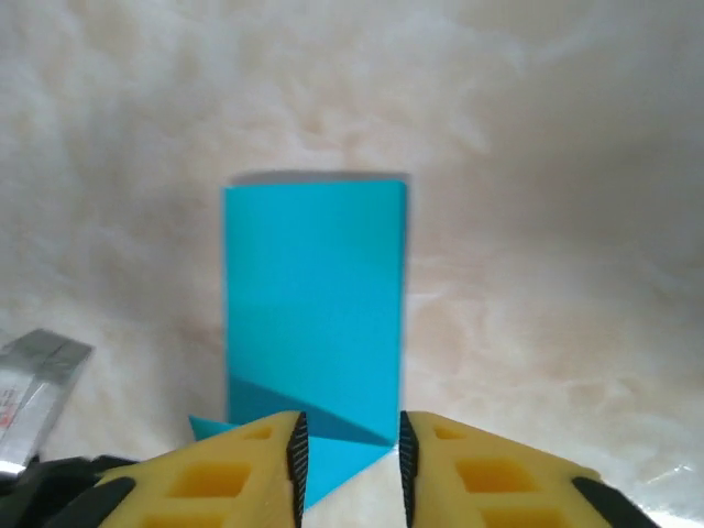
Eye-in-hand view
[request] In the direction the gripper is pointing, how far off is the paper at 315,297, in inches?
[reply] ~3.6 in
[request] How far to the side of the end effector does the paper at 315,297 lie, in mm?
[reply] left by 16 mm
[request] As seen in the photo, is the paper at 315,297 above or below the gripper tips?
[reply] above
